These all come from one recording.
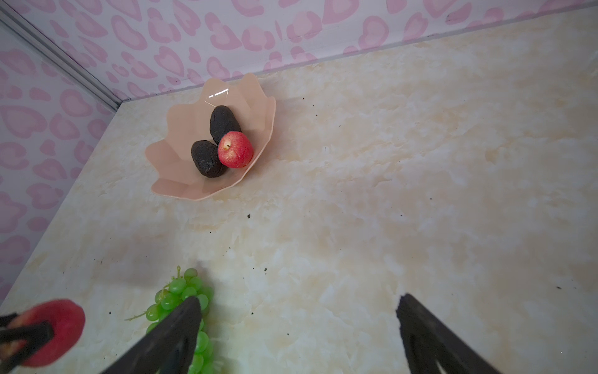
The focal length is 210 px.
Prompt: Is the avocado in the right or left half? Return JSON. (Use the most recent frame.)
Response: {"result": "left"}

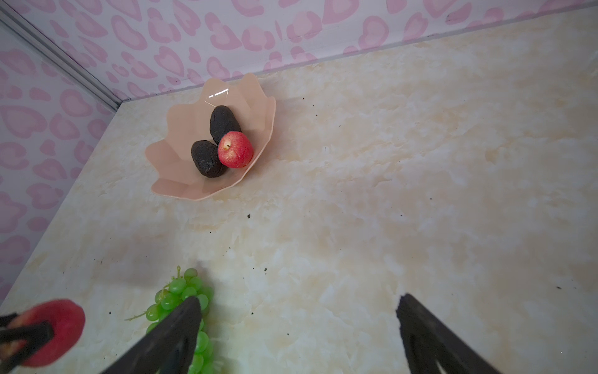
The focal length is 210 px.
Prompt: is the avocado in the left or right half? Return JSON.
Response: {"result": "left"}

